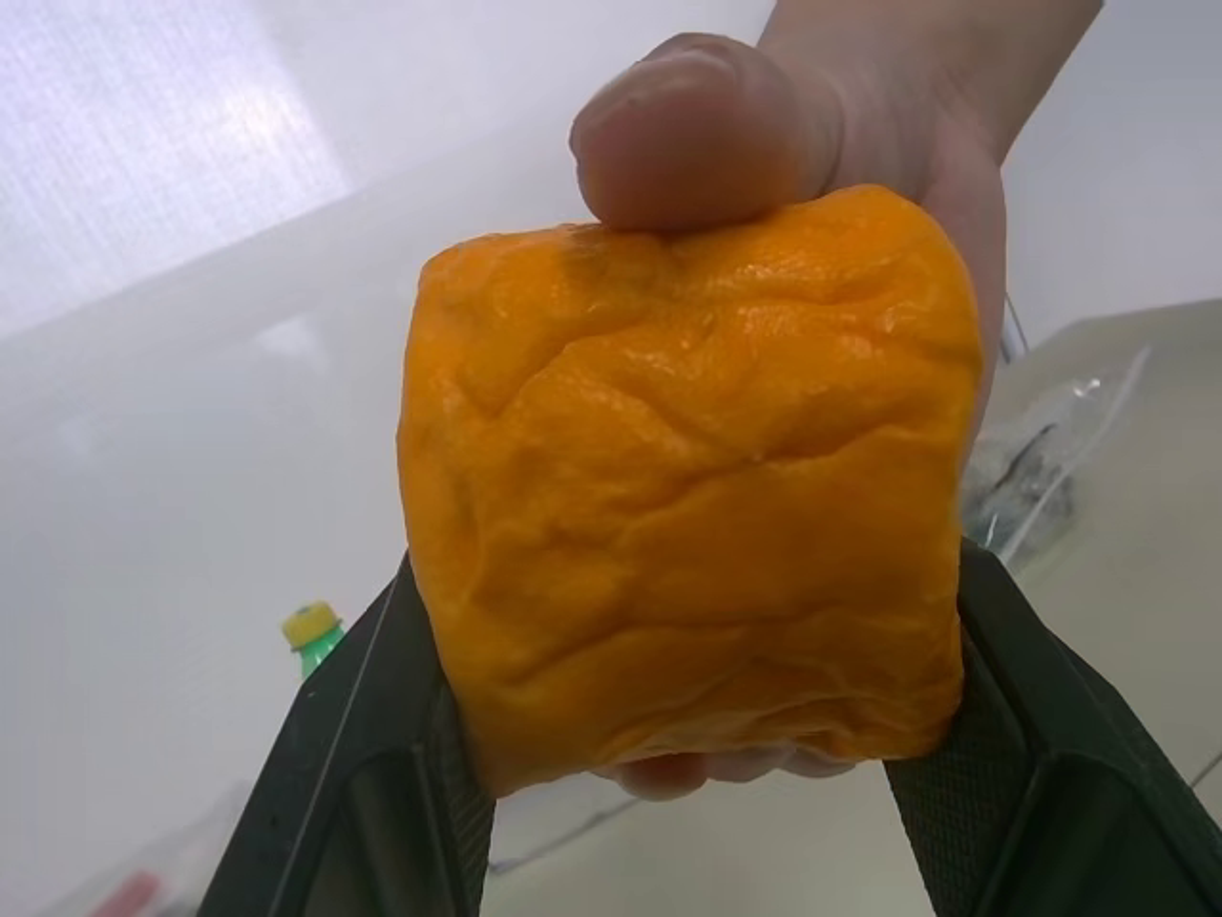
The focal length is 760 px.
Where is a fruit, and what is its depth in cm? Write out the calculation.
Position in the image: (680, 447)
Edges: (405, 516), (958, 464)
Size in the image = √((958 - 405)² + (516 - 464)²) = 555 px
Physical size ≈ 4.9 cm
Depth = focal length × physical size / size in the image = 760 × 4.9 / 555 = 6.7 cm
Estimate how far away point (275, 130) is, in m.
0.60
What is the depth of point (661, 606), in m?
0.06
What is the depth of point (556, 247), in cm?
7.2
